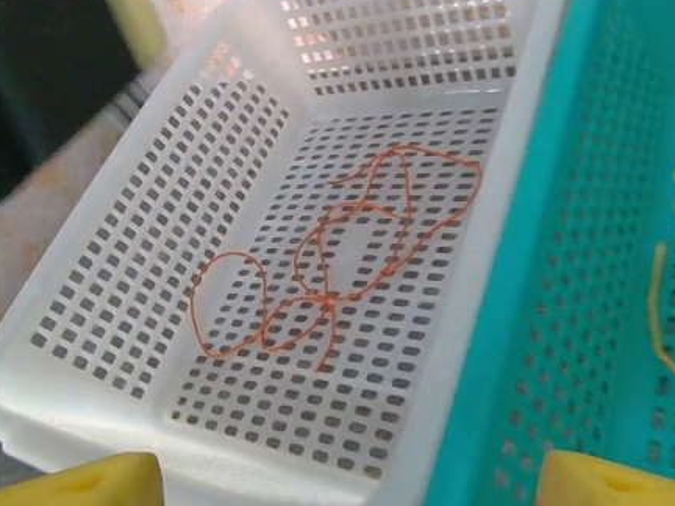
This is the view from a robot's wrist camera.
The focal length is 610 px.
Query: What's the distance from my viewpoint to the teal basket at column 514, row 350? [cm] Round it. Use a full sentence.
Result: The distance from the camera to the teal basket at column 514, row 350 is 21 cm.
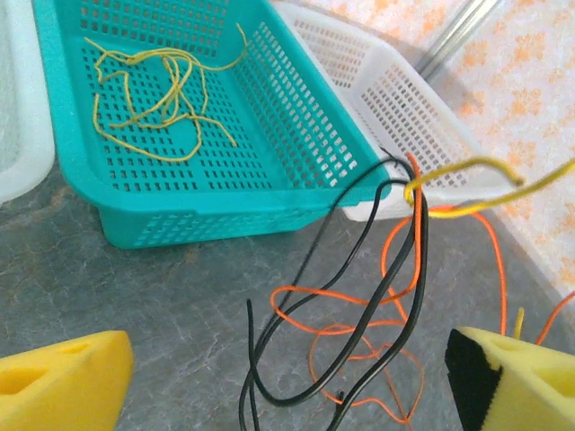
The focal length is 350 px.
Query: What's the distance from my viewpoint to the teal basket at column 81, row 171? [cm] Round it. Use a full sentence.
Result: The distance from the camera to the teal basket at column 81, row 171 is 18 cm.
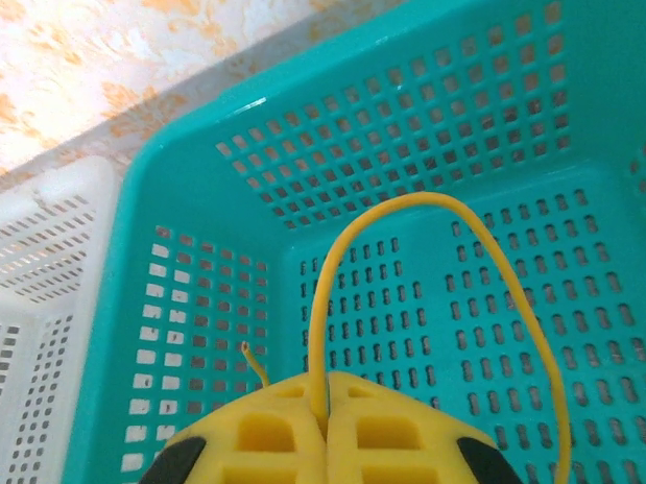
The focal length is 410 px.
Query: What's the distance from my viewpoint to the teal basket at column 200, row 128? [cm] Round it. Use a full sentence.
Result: The distance from the camera to the teal basket at column 200, row 128 is 20 cm.
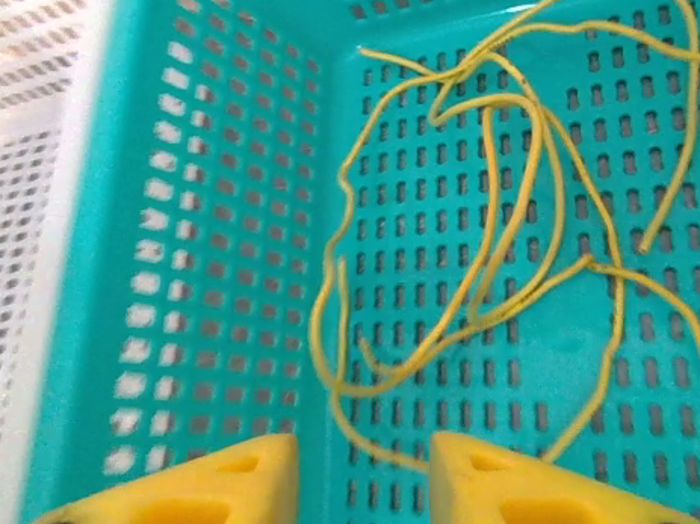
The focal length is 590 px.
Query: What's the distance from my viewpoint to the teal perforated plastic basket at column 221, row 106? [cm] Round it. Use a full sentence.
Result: The distance from the camera to the teal perforated plastic basket at column 221, row 106 is 22 cm.
